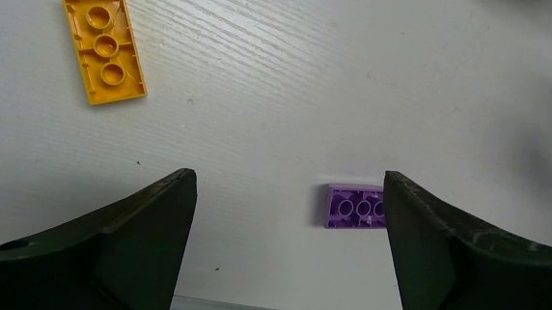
- If a finger tracing straight across the picture must touch the purple lego at (354, 205) before the orange lego at (99, 23), does it start from the left or right?
- Right
- If each half of the frame held a separate inventory, which half's inventory, right or left, would be missing the orange lego at (99, 23)?
- Right
